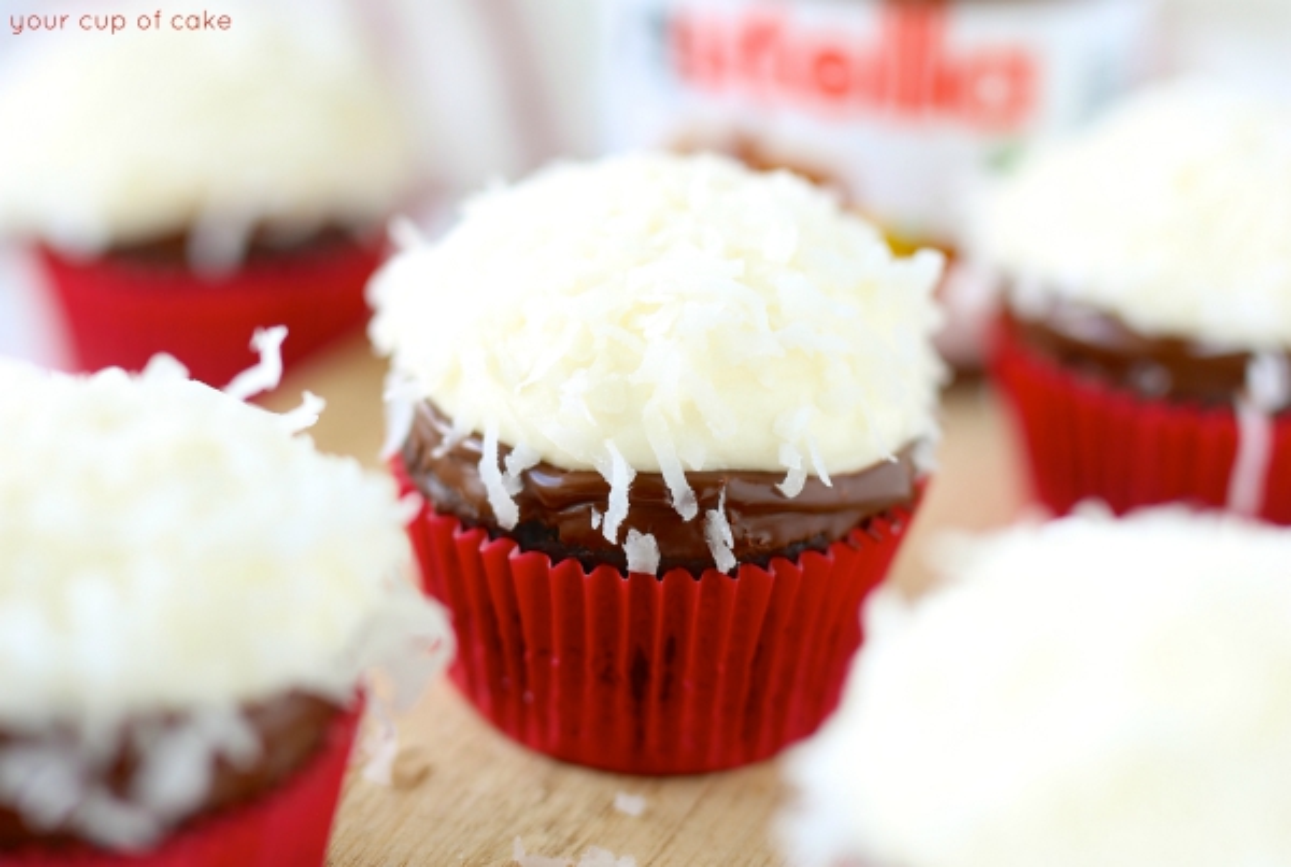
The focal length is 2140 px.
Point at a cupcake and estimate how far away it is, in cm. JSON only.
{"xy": [659, 448], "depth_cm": 26.1}
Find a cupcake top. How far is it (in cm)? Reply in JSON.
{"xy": [665, 328], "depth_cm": 26.3}
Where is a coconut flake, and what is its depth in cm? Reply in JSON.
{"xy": [1257, 431], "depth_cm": 32.2}
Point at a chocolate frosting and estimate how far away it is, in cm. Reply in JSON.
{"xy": [653, 502], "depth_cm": 26.4}
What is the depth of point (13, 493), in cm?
22.0
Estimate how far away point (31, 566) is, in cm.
21.6
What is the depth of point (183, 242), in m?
0.380
